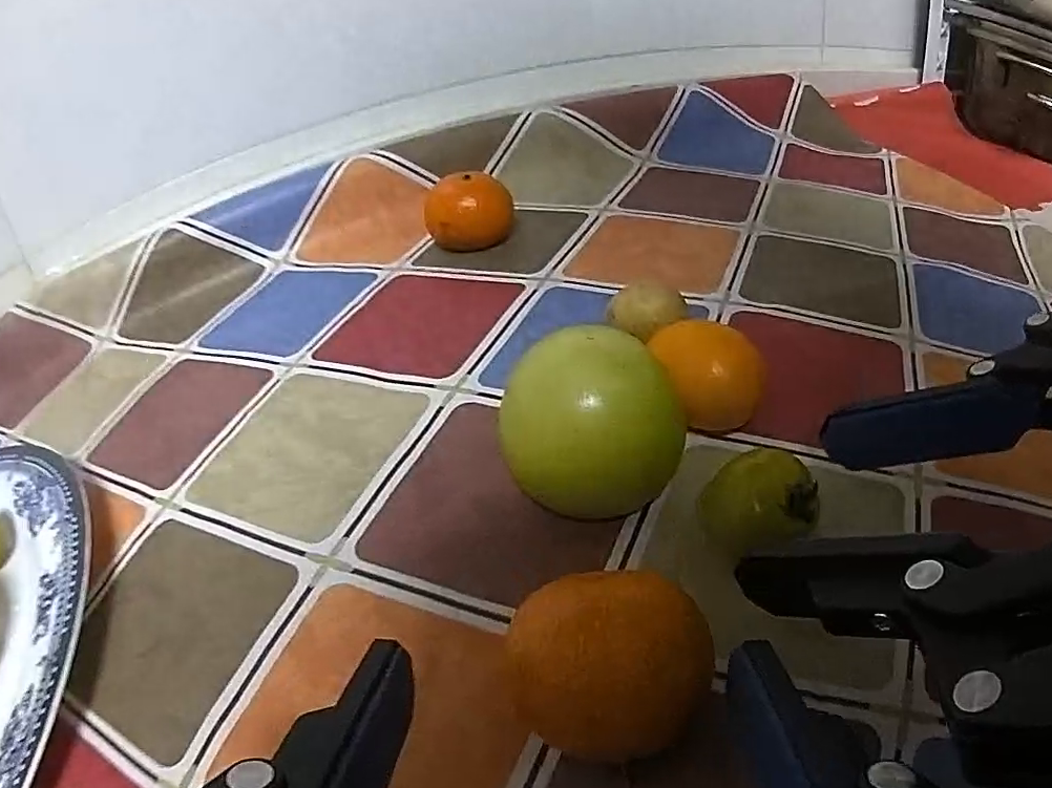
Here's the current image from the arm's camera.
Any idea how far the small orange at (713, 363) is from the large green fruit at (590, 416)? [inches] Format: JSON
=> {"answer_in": 1.9}
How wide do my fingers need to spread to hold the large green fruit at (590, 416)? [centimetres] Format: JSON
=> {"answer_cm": 4.5}
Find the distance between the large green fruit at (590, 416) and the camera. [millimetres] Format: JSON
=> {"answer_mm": 151}
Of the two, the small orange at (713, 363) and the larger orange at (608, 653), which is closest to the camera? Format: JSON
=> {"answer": "larger orange"}
